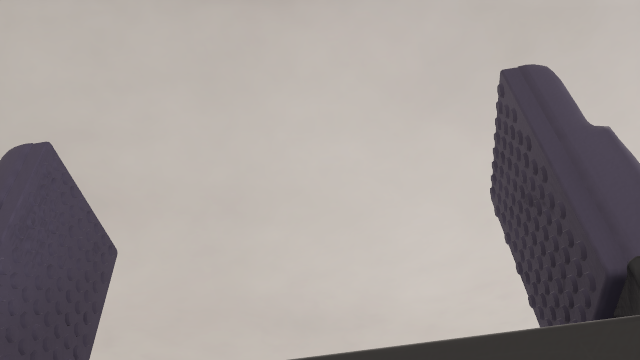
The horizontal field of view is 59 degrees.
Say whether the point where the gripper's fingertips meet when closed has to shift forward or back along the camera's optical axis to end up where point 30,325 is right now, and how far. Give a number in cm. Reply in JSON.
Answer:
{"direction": "back", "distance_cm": 2.7}

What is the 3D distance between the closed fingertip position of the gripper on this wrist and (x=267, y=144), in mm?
217

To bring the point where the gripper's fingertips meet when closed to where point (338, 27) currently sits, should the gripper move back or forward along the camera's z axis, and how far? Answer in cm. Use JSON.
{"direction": "forward", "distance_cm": 16.0}

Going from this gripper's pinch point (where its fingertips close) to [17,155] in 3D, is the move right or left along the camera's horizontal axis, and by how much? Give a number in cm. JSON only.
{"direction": "left", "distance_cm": 5.5}

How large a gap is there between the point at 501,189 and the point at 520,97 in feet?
0.087

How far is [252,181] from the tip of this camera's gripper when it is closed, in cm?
24.1

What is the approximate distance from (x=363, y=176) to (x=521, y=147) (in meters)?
0.266

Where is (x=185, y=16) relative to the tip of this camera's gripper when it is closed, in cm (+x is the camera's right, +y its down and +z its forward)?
(-5.8, -7.8, 14.9)

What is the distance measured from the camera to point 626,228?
81mm

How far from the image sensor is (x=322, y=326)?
514 millimetres

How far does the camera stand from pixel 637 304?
0.076 metres

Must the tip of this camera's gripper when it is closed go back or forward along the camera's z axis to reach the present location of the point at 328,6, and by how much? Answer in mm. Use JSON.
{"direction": "forward", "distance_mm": 151}

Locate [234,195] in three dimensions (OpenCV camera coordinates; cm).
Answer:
(-5.7, 1.0, 37.7)

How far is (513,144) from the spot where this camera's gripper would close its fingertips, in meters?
0.050

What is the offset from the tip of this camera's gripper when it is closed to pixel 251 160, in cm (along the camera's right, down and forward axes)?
(-3.5, -1.0, 22.4)

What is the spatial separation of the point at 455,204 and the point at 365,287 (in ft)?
0.379

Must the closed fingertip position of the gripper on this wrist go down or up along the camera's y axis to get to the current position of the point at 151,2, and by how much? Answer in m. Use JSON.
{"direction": "up", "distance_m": 0.083}

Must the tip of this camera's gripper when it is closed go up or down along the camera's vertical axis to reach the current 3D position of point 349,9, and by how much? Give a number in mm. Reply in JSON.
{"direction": "up", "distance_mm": 83}

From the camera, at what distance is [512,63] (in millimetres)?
317

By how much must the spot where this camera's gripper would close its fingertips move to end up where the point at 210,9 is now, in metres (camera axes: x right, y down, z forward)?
(-0.046, -0.081, 0.147)
